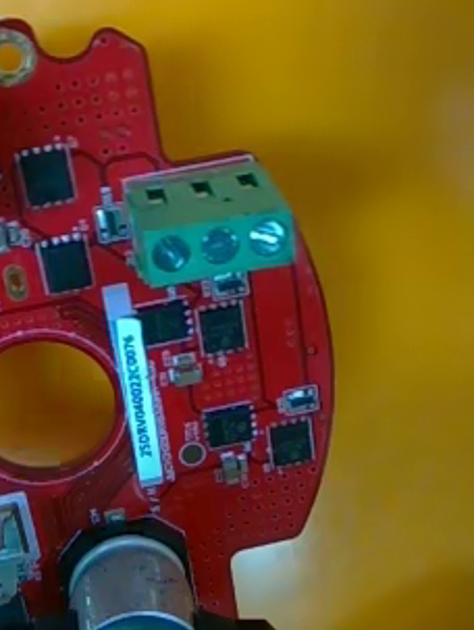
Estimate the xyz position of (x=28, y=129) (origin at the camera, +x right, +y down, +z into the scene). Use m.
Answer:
(-0.024, -0.021, 0.091)

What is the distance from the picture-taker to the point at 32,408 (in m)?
0.125

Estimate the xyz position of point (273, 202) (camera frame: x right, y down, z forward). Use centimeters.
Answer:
(0.4, -1.3, 9.2)

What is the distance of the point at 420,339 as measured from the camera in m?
0.127

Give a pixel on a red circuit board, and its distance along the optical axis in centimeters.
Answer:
(190, 344), 10.2 centimeters

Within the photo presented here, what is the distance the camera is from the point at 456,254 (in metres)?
0.121

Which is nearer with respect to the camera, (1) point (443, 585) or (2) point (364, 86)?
(2) point (364, 86)

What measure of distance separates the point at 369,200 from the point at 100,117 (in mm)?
42

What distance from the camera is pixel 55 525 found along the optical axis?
107 mm

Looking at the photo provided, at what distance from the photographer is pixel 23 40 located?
88 mm

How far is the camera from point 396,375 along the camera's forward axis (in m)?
0.129

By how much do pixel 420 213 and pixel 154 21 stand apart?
0.046 meters

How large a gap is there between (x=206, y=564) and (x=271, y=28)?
0.073 metres

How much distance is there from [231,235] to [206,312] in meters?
0.014

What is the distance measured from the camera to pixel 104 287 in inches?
3.87

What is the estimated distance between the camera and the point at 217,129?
0.111 metres

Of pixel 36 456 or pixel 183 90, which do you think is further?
pixel 36 456

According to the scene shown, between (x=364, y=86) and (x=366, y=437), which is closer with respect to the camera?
(x=364, y=86)
